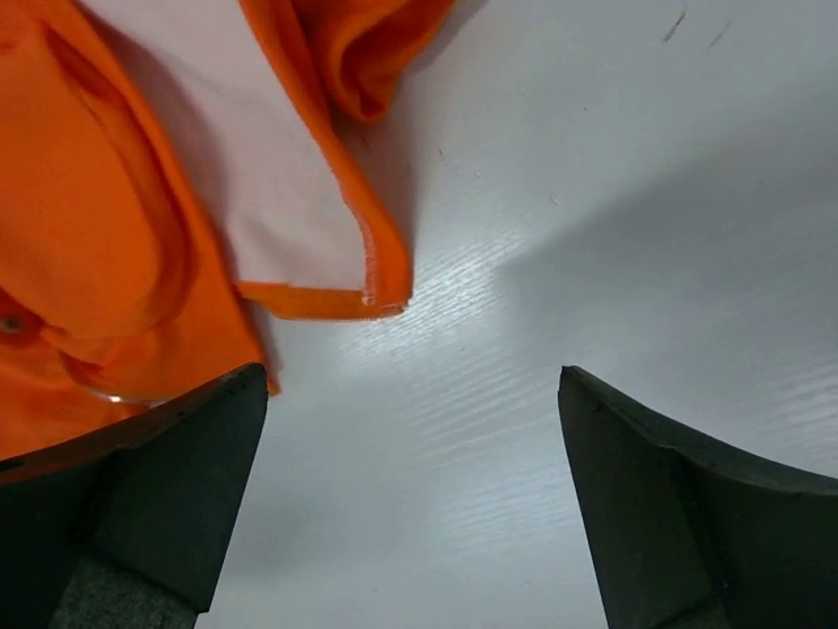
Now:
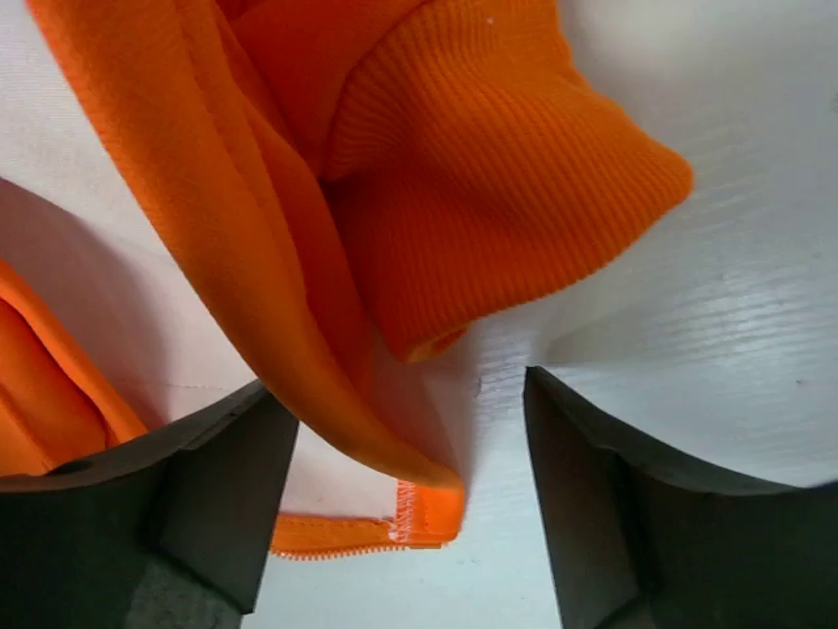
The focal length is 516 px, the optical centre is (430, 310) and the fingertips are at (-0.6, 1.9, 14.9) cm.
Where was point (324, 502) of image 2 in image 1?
[311, 272]
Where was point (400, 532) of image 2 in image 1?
[369, 295]
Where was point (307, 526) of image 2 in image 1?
[302, 294]
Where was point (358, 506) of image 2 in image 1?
[337, 277]
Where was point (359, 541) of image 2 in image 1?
[342, 308]
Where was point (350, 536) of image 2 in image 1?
[335, 304]
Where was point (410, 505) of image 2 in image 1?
[374, 270]
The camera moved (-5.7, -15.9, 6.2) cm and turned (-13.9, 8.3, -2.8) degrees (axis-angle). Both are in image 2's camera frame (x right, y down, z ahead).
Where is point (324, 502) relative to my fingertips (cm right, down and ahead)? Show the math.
In image 1: (311, 272)
Lens distortion: small
Corrected for the turn = (311, 272) rotated by (13.9, -8.3, 2.8) degrees = (226, 128)
Disparity in y = 128 - 502 = -374 px
Pixels from centre = 128 - 310 = -182 px
Depth = (focal length * move down - pixels from centre * move ahead) / disparity = (516 * (-15.9) - (-182) * 6.2) / (-374) = (-8204.4 - (-1128.4)) / (-374) = -7076 / (-374) = 18.9 cm
Right of the camera = (x - centre x) * depth / focal length = (324 - 430) * 18.9 / 516 = -3.9 cm
Down from the camera = (y - centre y) * depth / focal length = (502 - 310) * 18.9 / 516 = 7.0 cm
Offset = (right, down, depth) - fingertips = (-3.9, 7.0, 18.9) - (-0.6, 1.9, 14.9) = (-3.3, 5.1, 4.0) cm
Would the fingertips close on that exact spot? no
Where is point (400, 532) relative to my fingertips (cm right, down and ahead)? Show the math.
In image 1: (369, 295)
Lens distortion: small
Corrected for the turn = (369, 295) rotated by (13.9, -8.3, 2.8) degrees = (291, 159)
Disparity in y = 159 - 532 = -373 px
Pixels from centre = 159 - 310 = -151 px
Depth = (focal length * move down - pixels from centre * move ahead) / disparity = (516 * (-15.9) - (-151) * 6.2) / (-373) = (-8204.4 - (-936.2)) / (-373) = -7268.2 / (-373) = 19.5 cm
Right of the camera = (x - centre x) * depth / focal length = (400 - 430) * 19.5 / 516 = -1.1 cm
Down from the camera = (y - centre y) * depth / focal length = (532 - 310) * 19.5 / 516 = 8.4 cm
Offset = (right, down, depth) - fingertips = (-1.1, 8.4, 19.5) - (-0.6, 1.9, 14.9) = (-0.5, 6.5, 4.6) cm
Would the fingertips close on that exact spot? no
